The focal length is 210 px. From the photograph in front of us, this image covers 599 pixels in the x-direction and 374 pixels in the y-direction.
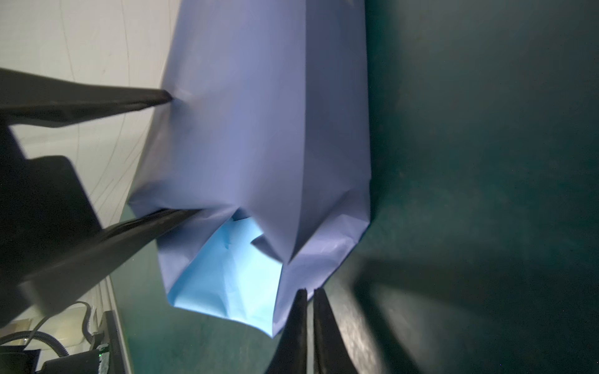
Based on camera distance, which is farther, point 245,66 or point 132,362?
point 132,362

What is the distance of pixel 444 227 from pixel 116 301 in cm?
49.2

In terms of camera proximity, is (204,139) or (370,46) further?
(370,46)

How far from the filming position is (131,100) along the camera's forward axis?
119 mm

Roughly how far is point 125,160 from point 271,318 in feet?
1.904

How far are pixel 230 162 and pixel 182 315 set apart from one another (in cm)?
20.5

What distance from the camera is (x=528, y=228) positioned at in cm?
7.3

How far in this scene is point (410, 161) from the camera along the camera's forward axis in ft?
0.339

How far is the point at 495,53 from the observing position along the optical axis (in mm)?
91

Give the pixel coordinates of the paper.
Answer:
(259, 129)

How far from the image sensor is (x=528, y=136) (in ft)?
0.257

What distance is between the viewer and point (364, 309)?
0.331ft

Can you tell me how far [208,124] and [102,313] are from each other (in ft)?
1.526

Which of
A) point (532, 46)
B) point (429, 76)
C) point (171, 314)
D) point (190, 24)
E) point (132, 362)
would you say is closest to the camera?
point (532, 46)

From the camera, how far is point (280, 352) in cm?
6.7

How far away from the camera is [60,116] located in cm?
10.8

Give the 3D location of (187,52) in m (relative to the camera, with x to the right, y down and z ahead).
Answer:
(-0.070, -0.070, 0.123)

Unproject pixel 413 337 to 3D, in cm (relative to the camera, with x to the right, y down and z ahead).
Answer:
(4.4, 6.1, 8.6)
